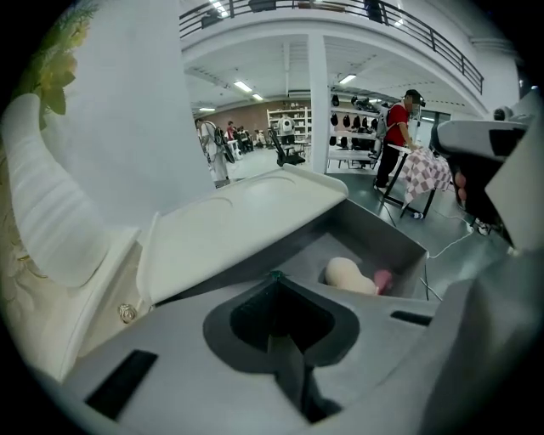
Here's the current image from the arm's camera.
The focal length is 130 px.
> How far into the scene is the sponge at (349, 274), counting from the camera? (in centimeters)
10.3 cm
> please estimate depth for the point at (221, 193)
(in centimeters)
18.9 cm
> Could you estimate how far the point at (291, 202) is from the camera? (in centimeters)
15.0 cm
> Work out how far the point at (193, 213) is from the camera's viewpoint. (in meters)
0.152 m
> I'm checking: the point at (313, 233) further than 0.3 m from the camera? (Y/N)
N
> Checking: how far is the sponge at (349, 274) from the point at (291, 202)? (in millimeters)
99 mm
